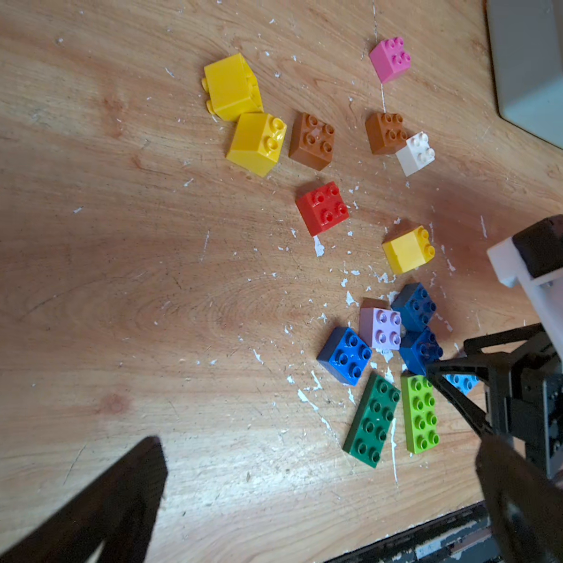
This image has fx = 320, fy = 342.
The blue brick at (346, 353) has a depth from the camera of 251 mm.
The pink brick at (390, 59) has a depth from the camera of 325 mm.
The real width of the pink brick at (390, 59) is roughly 37 mm.
For the blue brick at (346, 353), the width is 38 mm.
